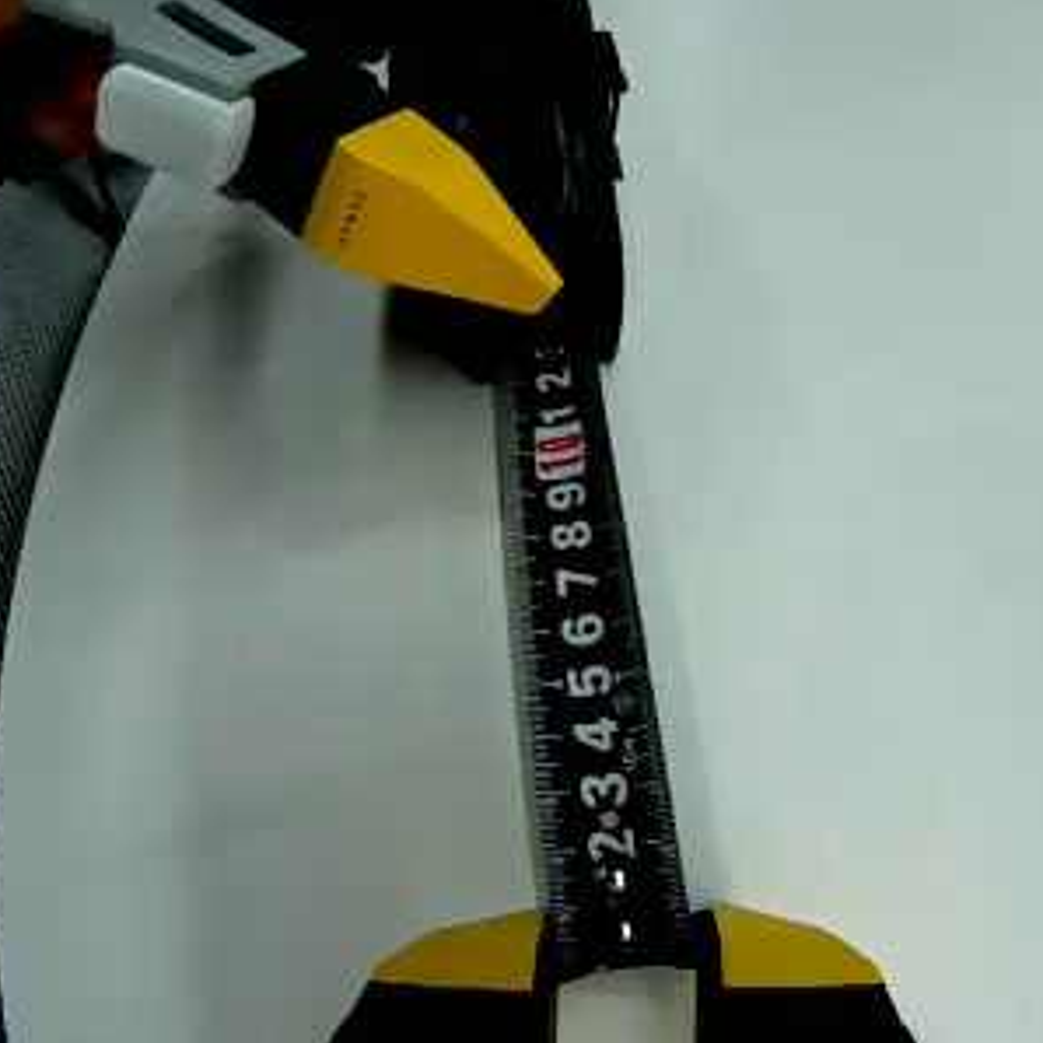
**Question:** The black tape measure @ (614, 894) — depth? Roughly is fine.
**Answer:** It's about 11 cm away.

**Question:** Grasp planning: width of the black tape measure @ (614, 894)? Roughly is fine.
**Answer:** Close to 2 cm.

